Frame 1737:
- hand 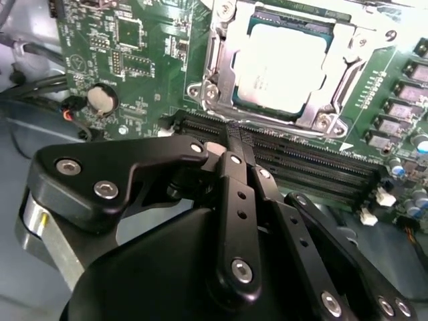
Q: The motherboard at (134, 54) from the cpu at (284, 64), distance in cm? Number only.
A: 9.3
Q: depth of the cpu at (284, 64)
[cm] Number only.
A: 14.0
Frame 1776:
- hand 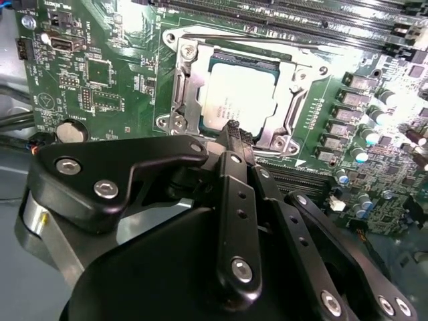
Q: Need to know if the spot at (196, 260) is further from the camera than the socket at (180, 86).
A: no
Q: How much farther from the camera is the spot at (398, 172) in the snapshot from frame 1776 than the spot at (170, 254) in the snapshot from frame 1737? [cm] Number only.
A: 12.4
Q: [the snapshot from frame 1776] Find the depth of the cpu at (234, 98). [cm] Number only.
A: 16.6
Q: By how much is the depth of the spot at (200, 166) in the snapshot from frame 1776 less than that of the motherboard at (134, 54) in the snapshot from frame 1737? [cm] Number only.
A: 5.7
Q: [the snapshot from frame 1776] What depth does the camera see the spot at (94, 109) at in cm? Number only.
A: 18.7
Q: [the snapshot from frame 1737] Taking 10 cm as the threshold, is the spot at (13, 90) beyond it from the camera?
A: yes
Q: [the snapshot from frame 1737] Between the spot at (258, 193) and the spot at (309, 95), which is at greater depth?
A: spot at (309, 95)
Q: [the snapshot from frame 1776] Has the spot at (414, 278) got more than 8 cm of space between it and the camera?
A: yes
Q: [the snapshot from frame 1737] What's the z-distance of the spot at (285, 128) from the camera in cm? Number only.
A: 16.9
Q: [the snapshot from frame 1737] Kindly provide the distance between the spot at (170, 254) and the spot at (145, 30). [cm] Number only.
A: 13.8
